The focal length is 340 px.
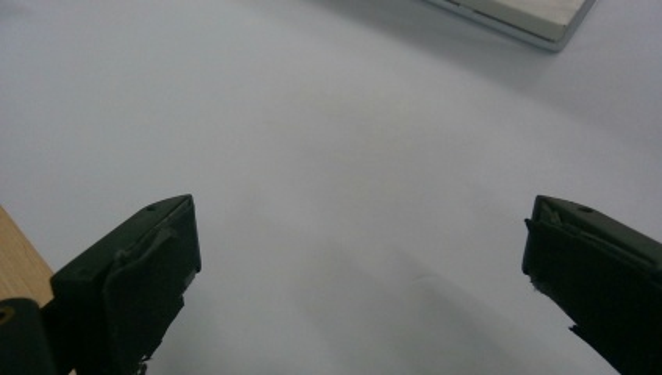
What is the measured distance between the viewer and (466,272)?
0.436 feet

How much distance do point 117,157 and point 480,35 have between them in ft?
0.700

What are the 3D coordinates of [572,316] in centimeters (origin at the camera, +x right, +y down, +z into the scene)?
(5.6, 3.0, 7.7)

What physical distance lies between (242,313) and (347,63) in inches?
5.66

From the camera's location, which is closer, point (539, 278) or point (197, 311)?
point (539, 278)

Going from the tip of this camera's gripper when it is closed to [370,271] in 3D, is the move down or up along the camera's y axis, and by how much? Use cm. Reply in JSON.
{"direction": "down", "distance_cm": 2.7}

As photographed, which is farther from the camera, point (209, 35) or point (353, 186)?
point (209, 35)

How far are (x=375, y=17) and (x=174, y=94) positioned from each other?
132 millimetres

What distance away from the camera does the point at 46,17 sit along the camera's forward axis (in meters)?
0.228

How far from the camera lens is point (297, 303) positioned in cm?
12.9

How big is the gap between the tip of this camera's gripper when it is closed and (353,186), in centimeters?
4.3

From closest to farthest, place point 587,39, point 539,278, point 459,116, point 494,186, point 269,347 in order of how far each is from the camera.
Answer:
point 539,278 < point 269,347 < point 494,186 < point 459,116 < point 587,39

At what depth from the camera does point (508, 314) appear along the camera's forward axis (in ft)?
0.408

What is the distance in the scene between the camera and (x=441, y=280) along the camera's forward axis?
5.19 inches

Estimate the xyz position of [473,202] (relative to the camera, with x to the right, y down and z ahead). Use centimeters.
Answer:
(6.3, 0.7, 14.8)

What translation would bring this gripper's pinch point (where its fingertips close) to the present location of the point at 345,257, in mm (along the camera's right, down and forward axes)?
(-3, 22, 26)

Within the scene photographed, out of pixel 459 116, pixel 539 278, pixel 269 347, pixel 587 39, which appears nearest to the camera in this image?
pixel 539 278

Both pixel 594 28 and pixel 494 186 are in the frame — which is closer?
pixel 494 186

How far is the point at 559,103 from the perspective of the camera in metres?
0.175

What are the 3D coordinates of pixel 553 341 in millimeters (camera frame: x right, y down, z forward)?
(79, 55, 119)

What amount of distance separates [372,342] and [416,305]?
0.070ft

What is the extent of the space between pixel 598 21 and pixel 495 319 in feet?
0.653

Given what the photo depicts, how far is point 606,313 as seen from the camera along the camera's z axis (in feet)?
0.226

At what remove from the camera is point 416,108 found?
177 millimetres

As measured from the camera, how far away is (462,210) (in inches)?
5.77

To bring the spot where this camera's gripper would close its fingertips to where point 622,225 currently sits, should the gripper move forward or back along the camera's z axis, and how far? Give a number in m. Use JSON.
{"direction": "back", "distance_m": 0.038}

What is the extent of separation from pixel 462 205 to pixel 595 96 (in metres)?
0.102
